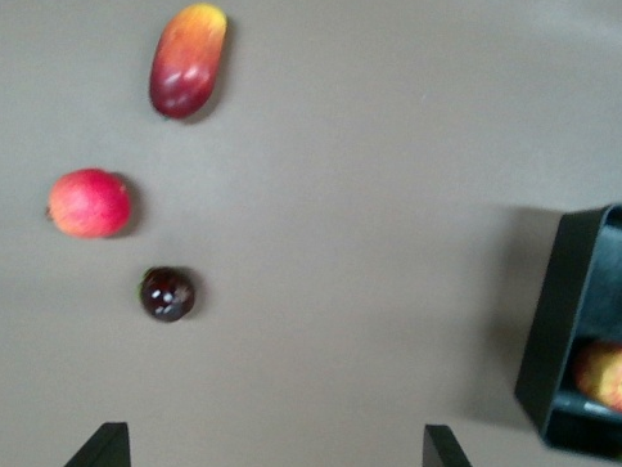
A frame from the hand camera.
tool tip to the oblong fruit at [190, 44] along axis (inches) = 13.9
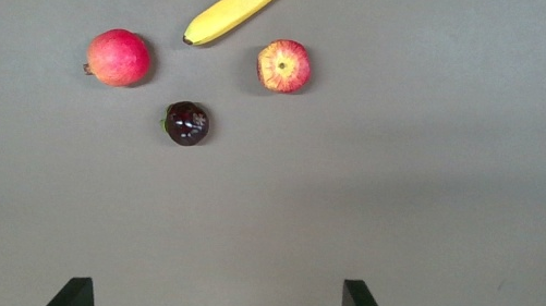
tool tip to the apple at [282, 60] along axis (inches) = 15.1
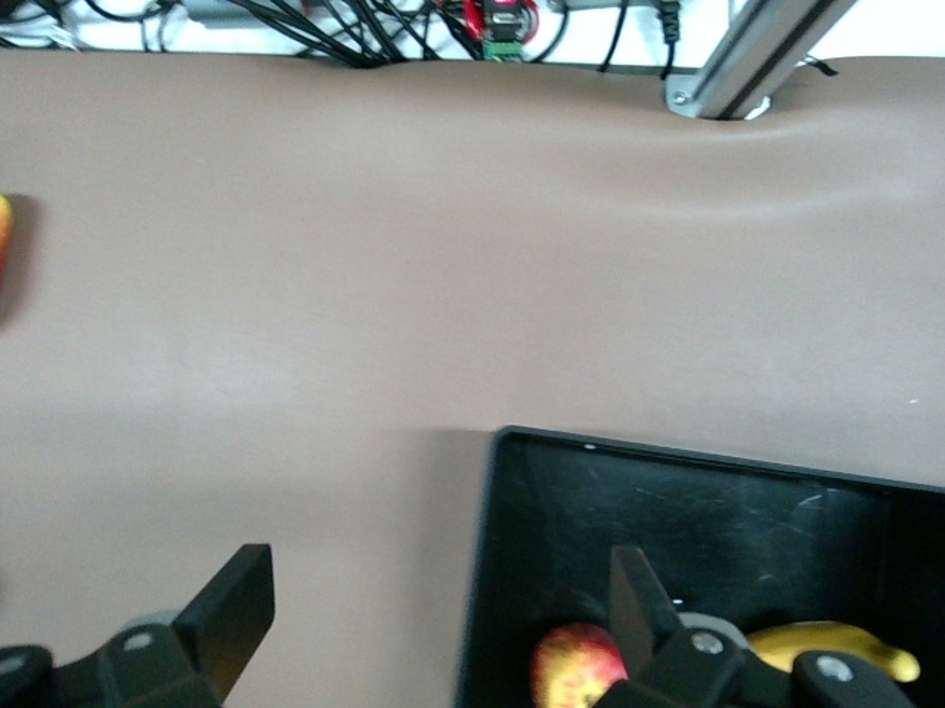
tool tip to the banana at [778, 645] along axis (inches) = 8.9
